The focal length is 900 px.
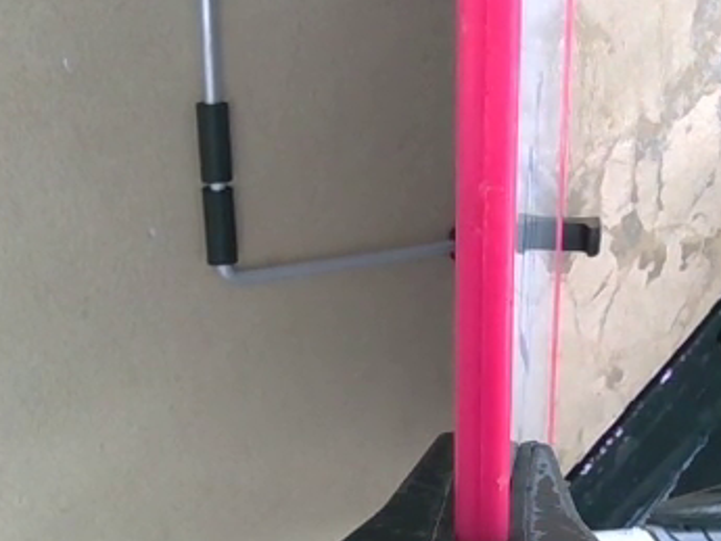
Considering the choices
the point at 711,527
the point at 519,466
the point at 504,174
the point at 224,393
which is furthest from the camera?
the point at 224,393

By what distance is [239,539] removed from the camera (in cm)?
35.5

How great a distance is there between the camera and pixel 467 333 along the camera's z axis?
0.095 metres

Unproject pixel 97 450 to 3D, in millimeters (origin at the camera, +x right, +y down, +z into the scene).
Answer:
(-85, 60, 318)

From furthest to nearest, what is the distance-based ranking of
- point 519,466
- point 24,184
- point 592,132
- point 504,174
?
point 592,132 > point 24,184 > point 519,466 > point 504,174

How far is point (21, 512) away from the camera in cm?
31.0

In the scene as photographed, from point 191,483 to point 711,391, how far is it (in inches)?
12.28

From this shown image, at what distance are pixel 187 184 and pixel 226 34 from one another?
0.051 m

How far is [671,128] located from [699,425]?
0.181m

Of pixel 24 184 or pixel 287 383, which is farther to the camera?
pixel 287 383

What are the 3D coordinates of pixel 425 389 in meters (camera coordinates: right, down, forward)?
(0.029, 0.051, 0.387)

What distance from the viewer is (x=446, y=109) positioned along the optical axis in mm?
362

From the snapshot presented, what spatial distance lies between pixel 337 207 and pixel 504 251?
25.5 centimetres

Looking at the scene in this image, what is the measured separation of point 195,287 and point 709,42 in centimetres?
28.6

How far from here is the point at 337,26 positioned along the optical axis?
330mm

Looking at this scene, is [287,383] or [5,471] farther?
[287,383]

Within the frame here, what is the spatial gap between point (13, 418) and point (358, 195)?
138mm

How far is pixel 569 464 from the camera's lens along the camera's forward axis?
45.4cm

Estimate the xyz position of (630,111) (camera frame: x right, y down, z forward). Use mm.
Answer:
(130, -77, 420)

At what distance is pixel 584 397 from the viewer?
448 mm

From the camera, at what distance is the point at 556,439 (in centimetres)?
44.4

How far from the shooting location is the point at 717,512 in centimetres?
23.7

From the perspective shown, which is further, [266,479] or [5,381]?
[266,479]
